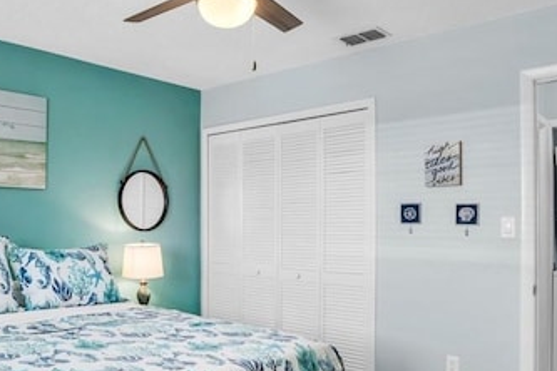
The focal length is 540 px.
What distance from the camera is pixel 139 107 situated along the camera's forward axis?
4305mm

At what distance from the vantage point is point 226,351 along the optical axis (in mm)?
2168

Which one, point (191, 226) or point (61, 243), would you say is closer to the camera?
point (61, 243)

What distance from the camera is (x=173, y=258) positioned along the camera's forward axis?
4.50m

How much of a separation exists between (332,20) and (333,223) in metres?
1.40

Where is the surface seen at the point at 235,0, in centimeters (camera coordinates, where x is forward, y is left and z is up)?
(210, 17, 70)

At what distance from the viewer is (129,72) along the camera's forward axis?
4230 mm

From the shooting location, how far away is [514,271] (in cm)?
318

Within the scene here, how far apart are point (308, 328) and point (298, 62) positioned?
1988 millimetres

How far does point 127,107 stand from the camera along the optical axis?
4209 mm

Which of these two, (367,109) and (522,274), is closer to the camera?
(522,274)

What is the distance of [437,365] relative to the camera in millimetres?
3399

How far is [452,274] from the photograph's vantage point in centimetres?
340

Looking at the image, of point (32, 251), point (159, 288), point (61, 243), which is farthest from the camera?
point (159, 288)

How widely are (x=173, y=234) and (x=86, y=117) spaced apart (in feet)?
4.04

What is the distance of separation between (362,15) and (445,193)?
118 cm

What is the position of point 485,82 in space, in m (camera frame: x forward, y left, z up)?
(3.39, -1.20, 0.59)

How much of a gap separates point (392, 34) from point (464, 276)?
1.58 metres

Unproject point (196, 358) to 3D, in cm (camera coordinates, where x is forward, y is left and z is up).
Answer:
(205, 33, -68)

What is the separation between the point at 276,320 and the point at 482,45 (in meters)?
2.37

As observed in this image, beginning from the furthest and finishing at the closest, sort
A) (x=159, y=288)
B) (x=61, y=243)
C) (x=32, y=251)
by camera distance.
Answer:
(x=159, y=288) → (x=61, y=243) → (x=32, y=251)

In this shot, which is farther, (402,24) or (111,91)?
(111,91)

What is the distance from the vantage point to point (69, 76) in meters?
3.81
